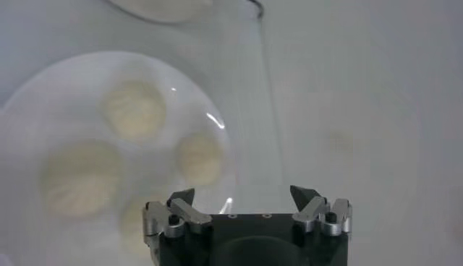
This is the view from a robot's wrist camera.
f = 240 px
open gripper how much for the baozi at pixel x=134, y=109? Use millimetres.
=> approx. 87 millimetres
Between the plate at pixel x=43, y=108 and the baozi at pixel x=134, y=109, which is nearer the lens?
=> the plate
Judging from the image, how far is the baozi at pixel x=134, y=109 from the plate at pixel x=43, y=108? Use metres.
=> approx. 0.106 metres
